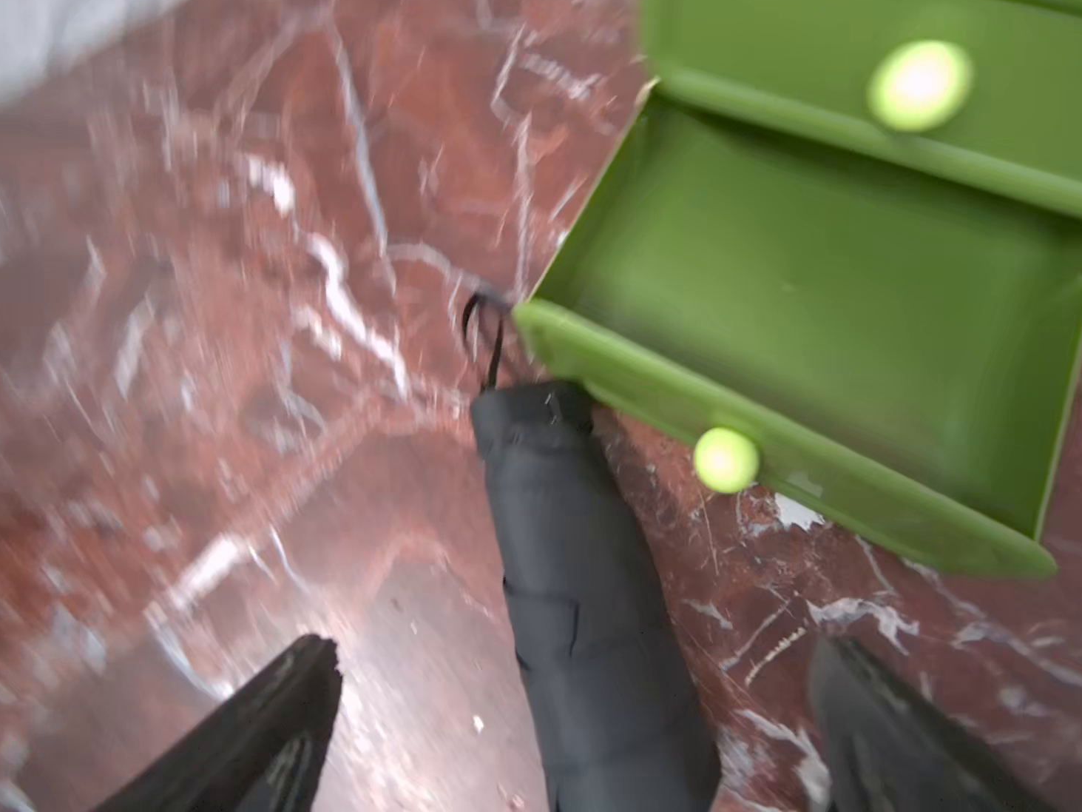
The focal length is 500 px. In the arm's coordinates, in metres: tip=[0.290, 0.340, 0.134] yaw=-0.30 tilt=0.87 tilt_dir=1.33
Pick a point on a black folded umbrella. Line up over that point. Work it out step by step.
Black folded umbrella: pixel (586, 616)
Spot straight below the gripper: (591, 632)
Gap right in the image ≈ -0.001 m
Gap up in the image ≈ 0.005 m
Image right, in the arm's axes = (cos(yaw), sin(yaw)) = (cos(-0.30), sin(-0.30)) = (0.955, -0.296)
Image up, in the arm's axes = (-sin(yaw), cos(yaw)) = (0.296, 0.955)
Move = gap right * image right + gap up * image up = -0.001 * (0.955, -0.296) + 0.005 * (0.296, 0.955) = (0.001, 0.005) m
Target = tip + move = (0.290, 0.340) + (0.001, 0.005) = (0.291, 0.345) m
Distance to move = sqrt(0.001^2 + 0.005^2) = 0.005 m
Lined up before the move (within 0.02 m)? 0.005 < 0.02, so yes
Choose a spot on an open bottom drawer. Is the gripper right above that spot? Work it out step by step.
Open bottom drawer: pixel (839, 323)
Spot straight below the gripper: (591, 632)
Gap right in the image ≈ 0.120 m
Gap up in the image ≈ 0.126 m
Image right, in the arm's axes = (cos(yaw), sin(yaw)) = (cos(-0.30), sin(-0.30)) = (0.955, -0.296)
Image up, in the arm's axes = (-sin(yaw), cos(yaw)) = (0.296, 0.955)
Move = gap right * image right + gap up * image up = 0.120 * (0.955, -0.296) + 0.126 * (0.296, 0.955) = (0.152, 0.085) m
Target = tip + move = (0.290, 0.340) + (0.152, 0.085) = (0.442, 0.425) m
Distance to move = sqrt(0.152^2 + 0.085^2) = 0.174 m
Lined up (within 0.02 m)? 0.174 >= 0.02, so no
